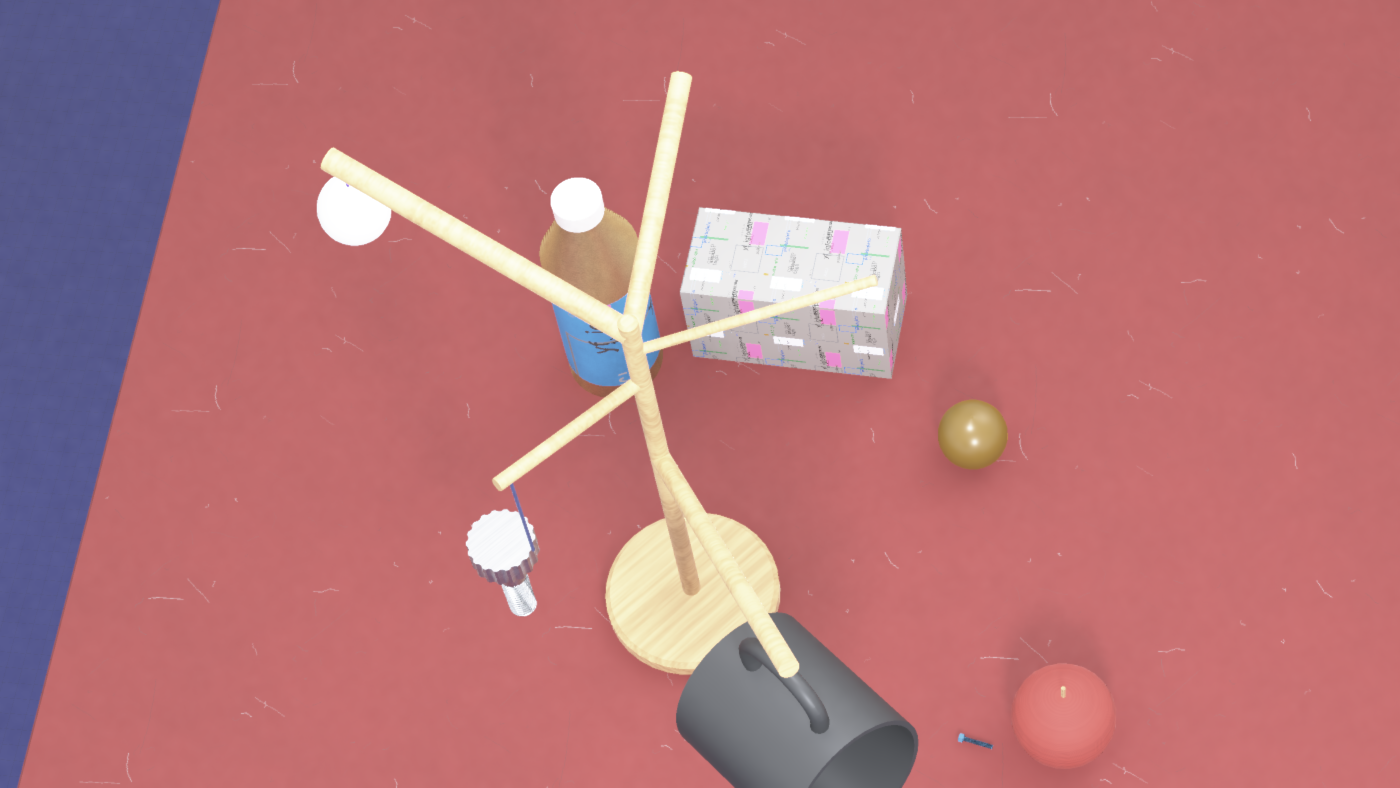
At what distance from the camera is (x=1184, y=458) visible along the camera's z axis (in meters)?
1.878

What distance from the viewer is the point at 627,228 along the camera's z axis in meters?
1.844

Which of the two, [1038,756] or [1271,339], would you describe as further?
[1271,339]

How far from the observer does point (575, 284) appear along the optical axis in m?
1.834

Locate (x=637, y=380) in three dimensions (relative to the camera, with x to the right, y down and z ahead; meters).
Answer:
(-0.033, -0.007, 1.633)

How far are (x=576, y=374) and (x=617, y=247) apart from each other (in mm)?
136

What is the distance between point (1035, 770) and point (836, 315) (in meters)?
0.302

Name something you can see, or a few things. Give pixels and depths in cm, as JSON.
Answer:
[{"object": "bolt", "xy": [505, 556], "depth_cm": 167.8}, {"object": "box", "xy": [788, 268], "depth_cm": 188.5}]

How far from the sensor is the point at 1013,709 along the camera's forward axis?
1.766 metres

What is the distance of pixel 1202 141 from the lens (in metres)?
1.994

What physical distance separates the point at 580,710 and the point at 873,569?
19.7cm

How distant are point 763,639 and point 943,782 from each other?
26.2 cm

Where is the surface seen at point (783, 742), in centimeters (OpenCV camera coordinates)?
(4.3, 18.1, 159.7)

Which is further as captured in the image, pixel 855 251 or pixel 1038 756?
pixel 855 251

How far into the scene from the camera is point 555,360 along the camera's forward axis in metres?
1.962

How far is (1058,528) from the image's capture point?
1.863 meters

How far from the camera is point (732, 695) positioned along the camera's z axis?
162.0cm
